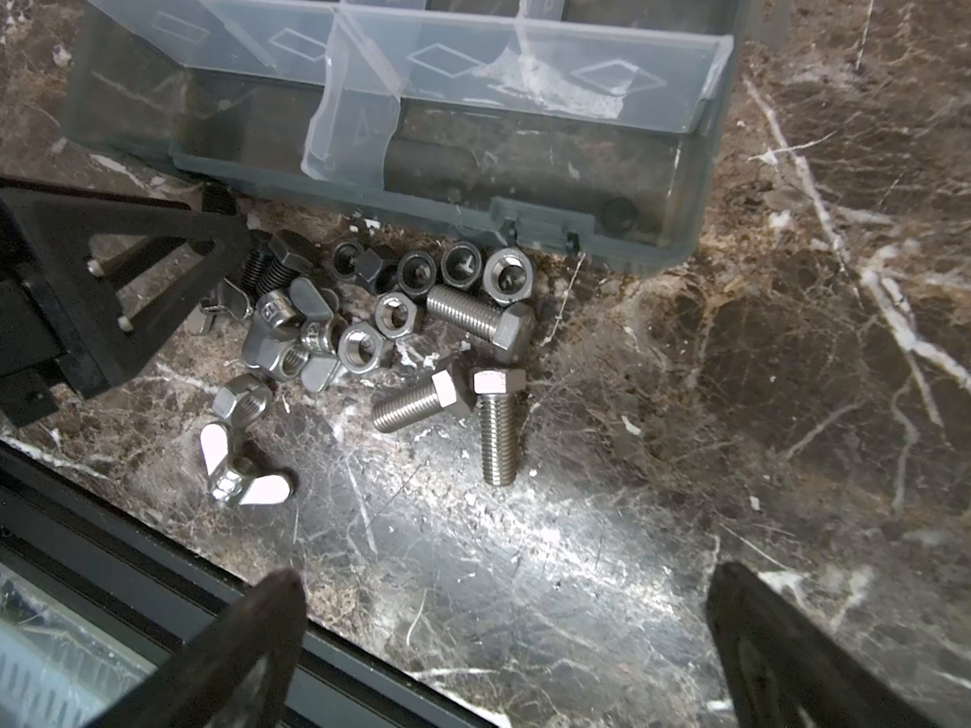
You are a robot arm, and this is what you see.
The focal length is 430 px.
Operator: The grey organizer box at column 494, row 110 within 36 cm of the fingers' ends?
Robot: Yes.
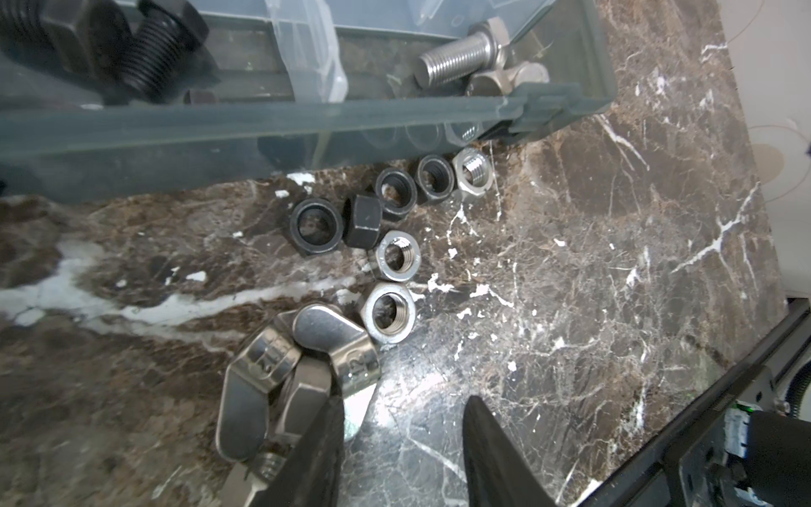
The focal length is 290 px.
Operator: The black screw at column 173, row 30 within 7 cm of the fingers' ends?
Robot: No.
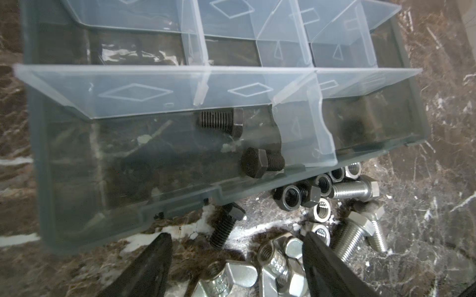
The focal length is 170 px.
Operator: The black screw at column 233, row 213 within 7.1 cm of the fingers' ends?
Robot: Yes.
